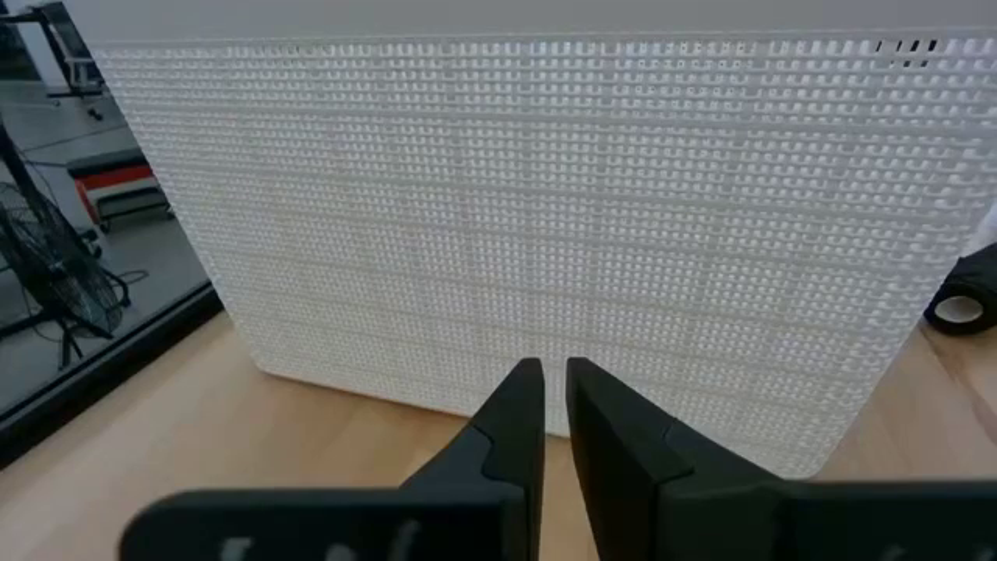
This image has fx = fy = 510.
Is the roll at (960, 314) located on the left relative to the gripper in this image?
no

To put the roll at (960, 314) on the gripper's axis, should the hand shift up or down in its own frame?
You'd move down.

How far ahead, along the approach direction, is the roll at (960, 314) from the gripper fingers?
Around 205 millimetres forward.

